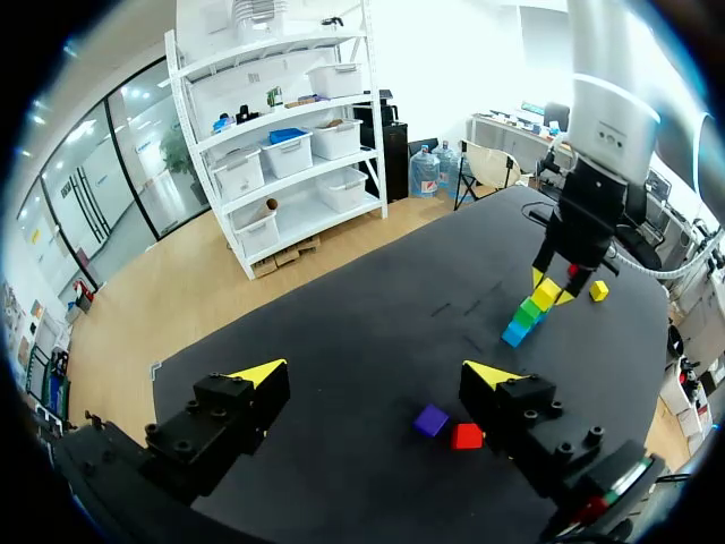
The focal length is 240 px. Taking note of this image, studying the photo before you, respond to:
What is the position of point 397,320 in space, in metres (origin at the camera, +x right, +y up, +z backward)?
(0.036, -0.066, -0.361)

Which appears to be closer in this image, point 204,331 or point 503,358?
point 503,358

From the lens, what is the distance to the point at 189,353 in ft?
1.07

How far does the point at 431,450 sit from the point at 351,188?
5.234ft

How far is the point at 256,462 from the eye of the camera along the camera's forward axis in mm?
211

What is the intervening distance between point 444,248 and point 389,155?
4.963ft

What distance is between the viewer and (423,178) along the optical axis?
6.361 ft

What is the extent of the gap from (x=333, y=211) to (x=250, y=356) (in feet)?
4.87

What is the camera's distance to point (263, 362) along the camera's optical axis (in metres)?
0.32

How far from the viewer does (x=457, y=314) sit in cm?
35.8

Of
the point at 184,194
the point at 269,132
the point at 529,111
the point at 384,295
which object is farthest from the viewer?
the point at 184,194

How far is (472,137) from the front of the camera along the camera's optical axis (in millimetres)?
2237

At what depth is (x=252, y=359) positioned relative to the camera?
321mm

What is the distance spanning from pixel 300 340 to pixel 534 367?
356 millimetres

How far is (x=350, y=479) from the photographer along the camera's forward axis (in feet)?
0.67

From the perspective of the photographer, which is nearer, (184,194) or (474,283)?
(474,283)

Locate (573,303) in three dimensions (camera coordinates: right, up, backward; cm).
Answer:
(38.8, -5.1, -34.0)

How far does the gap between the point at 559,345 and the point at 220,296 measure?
5.808 ft

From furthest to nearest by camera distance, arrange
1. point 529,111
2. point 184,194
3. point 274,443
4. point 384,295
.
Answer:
1. point 184,194
2. point 529,111
3. point 384,295
4. point 274,443

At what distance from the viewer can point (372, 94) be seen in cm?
116.3

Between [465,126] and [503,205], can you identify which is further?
[465,126]

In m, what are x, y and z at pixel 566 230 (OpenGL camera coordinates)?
(0.199, 0.048, -0.183)

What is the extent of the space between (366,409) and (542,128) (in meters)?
2.73
